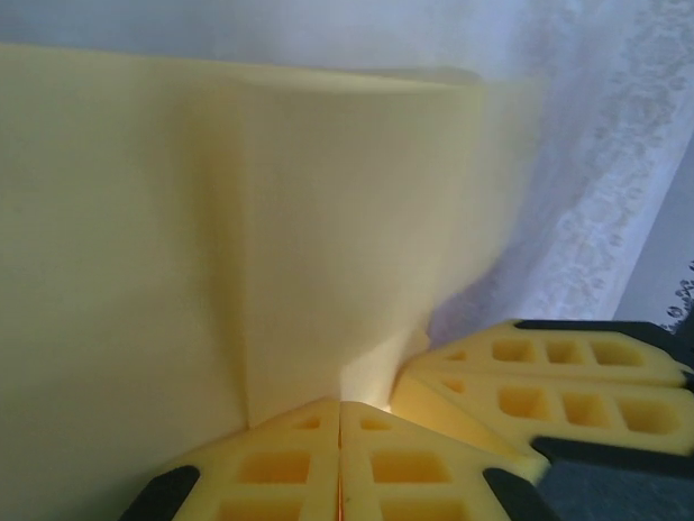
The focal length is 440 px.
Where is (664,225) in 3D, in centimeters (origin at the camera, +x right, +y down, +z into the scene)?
(35.1, -3.9, 49.2)

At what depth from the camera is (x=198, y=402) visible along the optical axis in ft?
0.213

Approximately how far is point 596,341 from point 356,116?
0.071m

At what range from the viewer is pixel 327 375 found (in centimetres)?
8.8

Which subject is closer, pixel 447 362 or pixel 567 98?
pixel 447 362

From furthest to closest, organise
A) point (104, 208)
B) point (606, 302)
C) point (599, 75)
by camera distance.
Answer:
point (606, 302)
point (599, 75)
point (104, 208)

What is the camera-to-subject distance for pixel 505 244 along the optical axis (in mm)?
137

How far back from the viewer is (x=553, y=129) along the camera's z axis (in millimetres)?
131

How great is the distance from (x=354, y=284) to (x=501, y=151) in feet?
0.181

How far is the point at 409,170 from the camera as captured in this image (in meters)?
0.083

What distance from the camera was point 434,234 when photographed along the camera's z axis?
0.325 feet

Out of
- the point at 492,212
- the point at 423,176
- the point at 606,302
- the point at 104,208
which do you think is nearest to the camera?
the point at 104,208

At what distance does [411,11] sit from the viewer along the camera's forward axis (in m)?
0.068

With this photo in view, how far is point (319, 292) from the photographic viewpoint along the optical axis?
3.01 inches

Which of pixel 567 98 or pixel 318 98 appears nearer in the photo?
pixel 318 98

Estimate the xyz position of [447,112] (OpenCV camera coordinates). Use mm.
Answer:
(19, -28, 85)

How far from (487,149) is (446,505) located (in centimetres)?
7.7

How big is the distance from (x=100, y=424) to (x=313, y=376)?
3.9 cm

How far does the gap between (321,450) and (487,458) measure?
2.5 centimetres

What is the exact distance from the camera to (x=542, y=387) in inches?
3.25

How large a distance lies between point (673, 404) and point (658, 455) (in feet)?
0.044

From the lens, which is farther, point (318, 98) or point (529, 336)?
point (529, 336)

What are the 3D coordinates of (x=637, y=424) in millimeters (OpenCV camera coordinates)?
(52, 29, 79)
